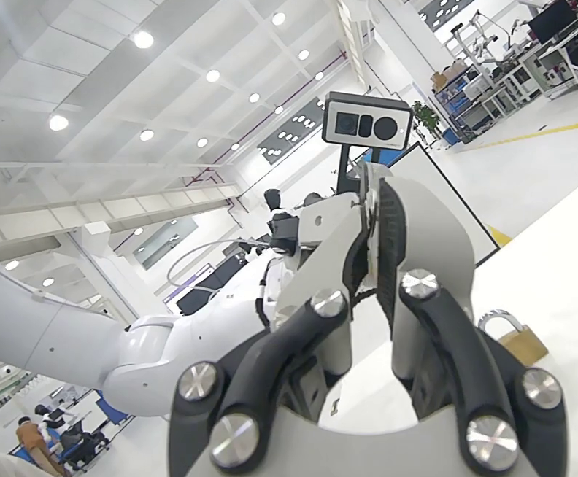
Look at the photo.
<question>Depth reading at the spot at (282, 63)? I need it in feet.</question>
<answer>Approximately 19.4 ft</answer>
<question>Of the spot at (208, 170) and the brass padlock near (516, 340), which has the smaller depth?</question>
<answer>The brass padlock near (516, 340)</answer>
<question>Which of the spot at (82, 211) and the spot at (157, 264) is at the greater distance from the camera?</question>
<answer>The spot at (157, 264)</answer>
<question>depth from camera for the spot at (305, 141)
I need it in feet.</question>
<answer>Approximately 21.3 ft</answer>
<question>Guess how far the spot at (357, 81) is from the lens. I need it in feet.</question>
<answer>Approximately 21.7 ft</answer>
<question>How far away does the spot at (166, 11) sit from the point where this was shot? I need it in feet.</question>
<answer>Approximately 12.5 ft</answer>
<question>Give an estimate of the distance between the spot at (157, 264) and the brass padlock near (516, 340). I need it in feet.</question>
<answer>Approximately 23.8 ft</answer>
